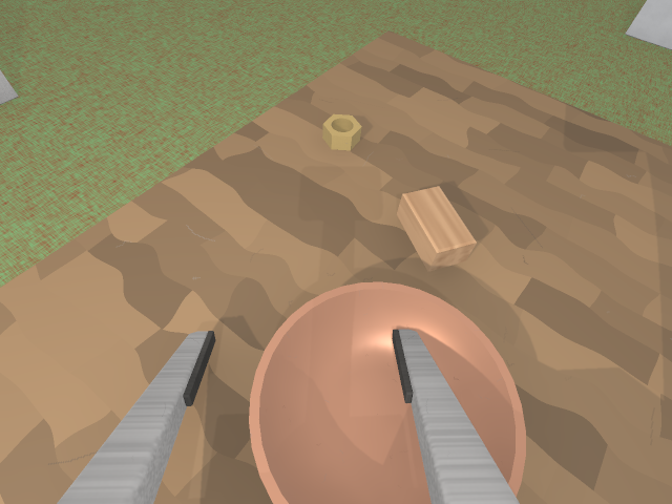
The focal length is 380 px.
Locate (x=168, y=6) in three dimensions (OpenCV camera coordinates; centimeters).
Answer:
(-72.8, -106.6, 165.0)

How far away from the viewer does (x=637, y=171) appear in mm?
223

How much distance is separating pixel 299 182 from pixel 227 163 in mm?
42

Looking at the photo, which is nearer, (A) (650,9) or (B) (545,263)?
(B) (545,263)

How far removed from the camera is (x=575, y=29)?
5.712 ft

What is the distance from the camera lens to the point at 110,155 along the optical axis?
1.112 meters

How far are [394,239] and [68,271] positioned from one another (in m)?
0.147

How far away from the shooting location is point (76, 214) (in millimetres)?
983

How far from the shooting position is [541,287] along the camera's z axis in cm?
17.4

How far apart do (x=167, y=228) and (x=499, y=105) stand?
0.725ft

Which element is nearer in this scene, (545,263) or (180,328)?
(180,328)

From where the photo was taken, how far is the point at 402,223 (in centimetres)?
18.8

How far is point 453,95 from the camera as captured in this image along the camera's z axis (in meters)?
0.258

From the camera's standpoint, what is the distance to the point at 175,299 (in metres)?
0.160

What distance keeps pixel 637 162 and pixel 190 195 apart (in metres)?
0.259

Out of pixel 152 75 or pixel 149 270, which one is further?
pixel 152 75

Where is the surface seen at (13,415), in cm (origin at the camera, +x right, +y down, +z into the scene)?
(-11.2, 5.7, 13.2)
